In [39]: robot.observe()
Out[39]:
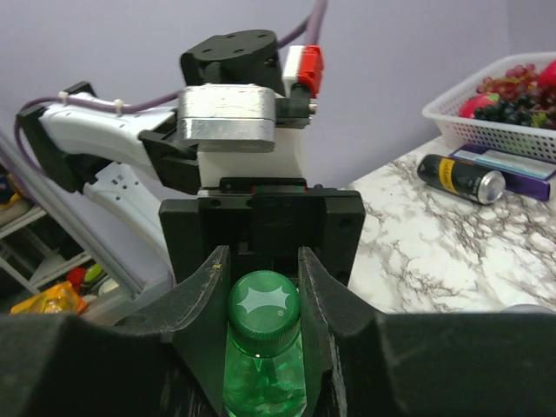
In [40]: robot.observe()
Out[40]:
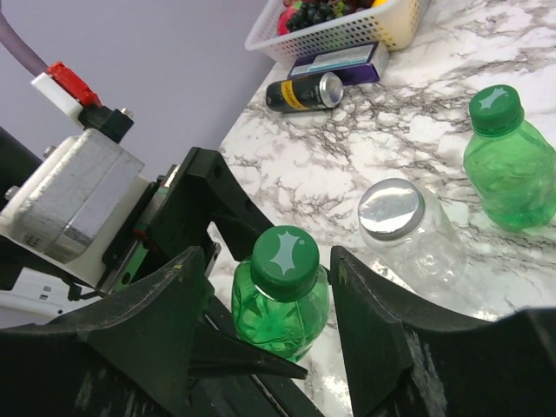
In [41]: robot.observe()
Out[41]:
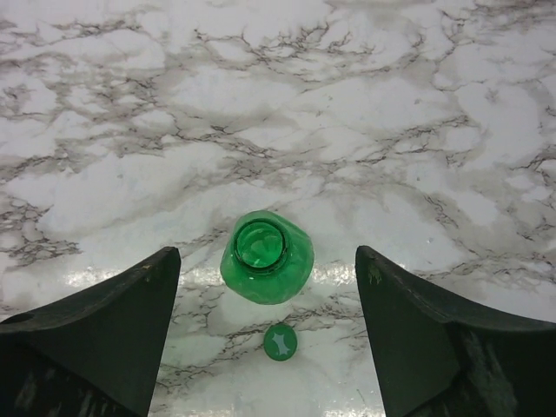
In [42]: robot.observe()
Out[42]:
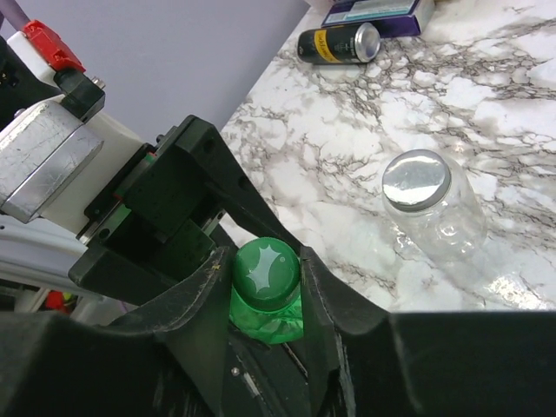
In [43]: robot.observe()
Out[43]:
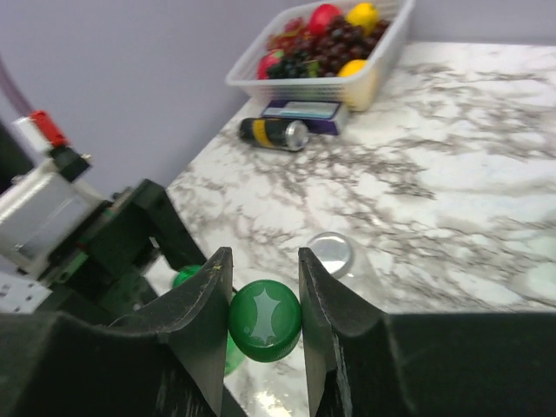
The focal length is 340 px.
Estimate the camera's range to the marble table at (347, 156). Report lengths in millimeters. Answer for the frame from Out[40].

The picture puts the marble table at (347, 156) at a depth of 511 mm.

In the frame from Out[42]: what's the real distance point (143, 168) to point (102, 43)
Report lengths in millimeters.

The distance of point (143, 168) from point (102, 43) is about 570 mm.

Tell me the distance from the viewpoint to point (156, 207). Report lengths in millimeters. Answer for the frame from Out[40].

Point (156, 207) lies at roughly 173 mm from the camera.

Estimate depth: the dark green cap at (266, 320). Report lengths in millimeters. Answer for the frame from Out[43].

Looking through the camera, the dark green cap at (266, 320) is about 119 mm away.

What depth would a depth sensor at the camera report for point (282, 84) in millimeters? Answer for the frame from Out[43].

In camera coordinates, point (282, 84) has a depth of 626 mm.

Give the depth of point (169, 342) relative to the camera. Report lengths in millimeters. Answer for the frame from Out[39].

Point (169, 342) has a depth from the camera of 64 mm.

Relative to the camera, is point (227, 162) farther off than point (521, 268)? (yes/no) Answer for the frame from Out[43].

Yes.

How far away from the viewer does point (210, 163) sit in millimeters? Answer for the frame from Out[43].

The z-distance from the camera to point (210, 163) is 775 mm.

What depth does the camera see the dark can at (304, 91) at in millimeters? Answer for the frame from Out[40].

The picture puts the dark can at (304, 91) at a depth of 570 mm.

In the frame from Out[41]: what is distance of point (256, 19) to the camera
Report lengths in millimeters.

The z-distance from the camera to point (256, 19) is 379 mm.

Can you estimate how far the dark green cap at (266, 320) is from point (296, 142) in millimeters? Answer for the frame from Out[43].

The real-world distance between point (296, 142) and the dark green cap at (266, 320) is approximately 544 mm.

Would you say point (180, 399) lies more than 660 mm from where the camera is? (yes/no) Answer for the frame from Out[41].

No.

